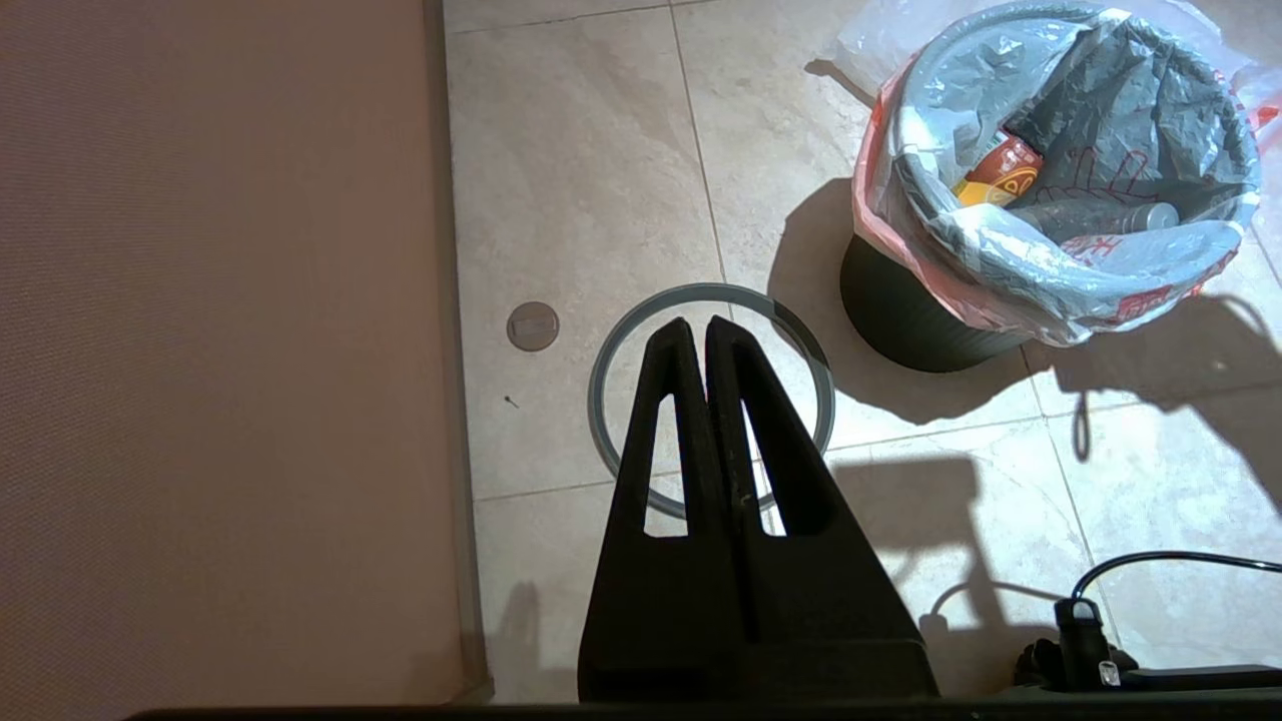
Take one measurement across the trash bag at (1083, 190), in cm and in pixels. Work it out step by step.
Actual size ~ 24.9 cm
Opposite edges: (920, 52), (1197, 286)
Size in pixels = sqrt((1197 - 920)**2 + (286 - 52)**2) = 363 px
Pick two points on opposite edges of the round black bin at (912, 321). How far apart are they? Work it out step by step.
Actual size ~ 16.4 cm
Opposite edges: (840, 277), (979, 362)
Size in pixels = sqrt((979 - 840)**2 + (362 - 277)**2) = 163 px
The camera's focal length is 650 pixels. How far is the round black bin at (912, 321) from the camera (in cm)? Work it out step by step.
Depth = focal length * actual size / size in pixels = 650 * 16.4 / 163 = 65.4 cm
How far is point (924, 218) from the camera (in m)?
0.435
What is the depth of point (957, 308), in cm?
46.5
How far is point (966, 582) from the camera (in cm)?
63.3
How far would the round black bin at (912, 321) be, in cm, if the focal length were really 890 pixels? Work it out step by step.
Depth = focal length * actual size / size in pixels = 890 * 16.4 / 163 = 89.5 cm
